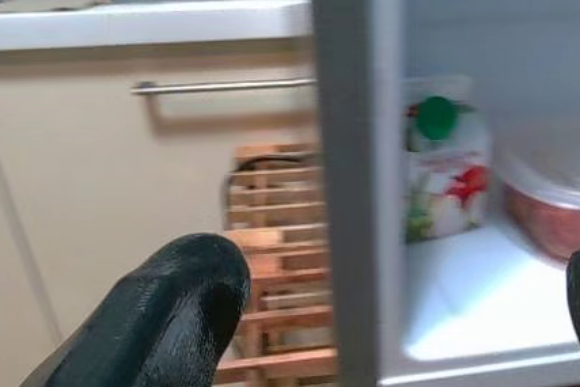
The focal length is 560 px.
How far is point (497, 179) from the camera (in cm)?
38.8
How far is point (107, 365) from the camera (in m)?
0.06
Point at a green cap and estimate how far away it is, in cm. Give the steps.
Pixel: (438, 113)
Endpoints: (436, 97), (436, 140)
Size in the image = 140 - 97 = 43 px
True size ≈ 2.8 cm
Depth = focal length × true size / size in the image = 560 × 2.8 / 43 = 36.5 cm
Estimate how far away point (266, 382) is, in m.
0.34
